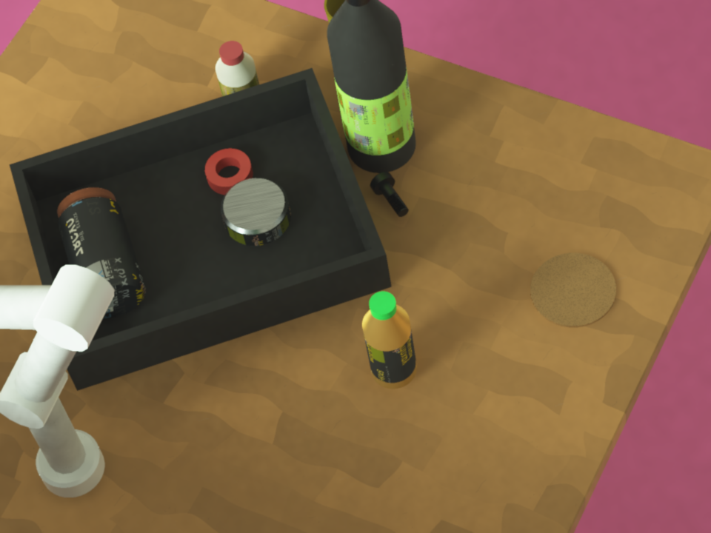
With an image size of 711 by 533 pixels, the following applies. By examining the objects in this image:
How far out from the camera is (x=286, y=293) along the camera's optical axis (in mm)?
2235

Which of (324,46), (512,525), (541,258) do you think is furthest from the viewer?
(324,46)

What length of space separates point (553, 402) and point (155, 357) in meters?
0.477

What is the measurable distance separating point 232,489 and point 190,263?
0.316 meters

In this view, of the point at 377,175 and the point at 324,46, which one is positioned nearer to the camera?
the point at 377,175

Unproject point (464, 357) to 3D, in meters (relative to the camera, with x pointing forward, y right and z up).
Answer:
(2.236, 0.130, -0.108)

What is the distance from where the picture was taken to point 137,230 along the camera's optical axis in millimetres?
2375

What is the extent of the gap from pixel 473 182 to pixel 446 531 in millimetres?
474

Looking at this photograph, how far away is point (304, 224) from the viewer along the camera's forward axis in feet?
7.722

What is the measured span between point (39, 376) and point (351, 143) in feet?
1.953

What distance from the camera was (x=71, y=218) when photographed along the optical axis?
2.303m

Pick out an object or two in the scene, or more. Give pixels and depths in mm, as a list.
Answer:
- can [255, 211]: 2329 mm
- bottle [389, 342]: 2130 mm

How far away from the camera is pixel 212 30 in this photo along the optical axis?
2.536 metres

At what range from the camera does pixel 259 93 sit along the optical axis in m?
2.378

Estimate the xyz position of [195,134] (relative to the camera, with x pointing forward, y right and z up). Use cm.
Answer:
(240.5, -20.4, 16.9)

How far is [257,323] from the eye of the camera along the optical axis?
2269mm

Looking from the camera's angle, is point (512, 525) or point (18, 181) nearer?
point (512, 525)

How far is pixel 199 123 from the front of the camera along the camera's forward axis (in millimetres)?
2390
